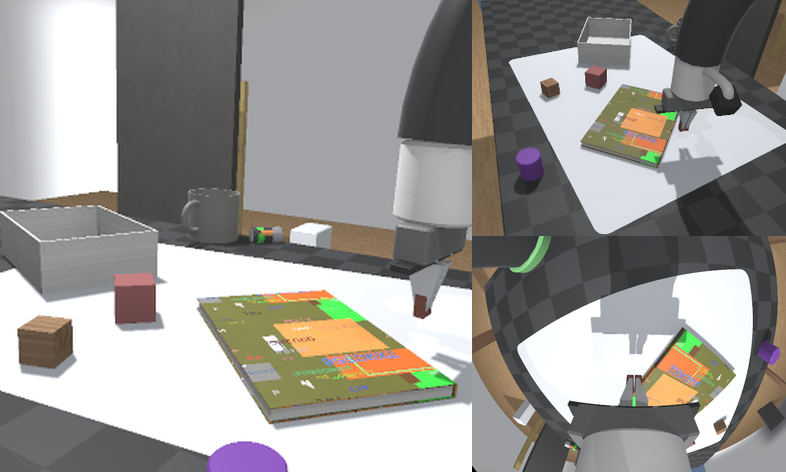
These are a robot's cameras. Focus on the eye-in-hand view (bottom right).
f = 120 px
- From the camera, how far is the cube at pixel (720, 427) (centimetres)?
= 23.5
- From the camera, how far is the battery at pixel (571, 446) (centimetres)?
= 32.6
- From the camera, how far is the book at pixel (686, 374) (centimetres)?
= 16.9
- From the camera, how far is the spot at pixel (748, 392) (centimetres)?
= 20.6
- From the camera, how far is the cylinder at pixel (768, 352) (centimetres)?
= 12.6
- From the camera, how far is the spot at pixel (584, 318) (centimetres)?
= 15.3
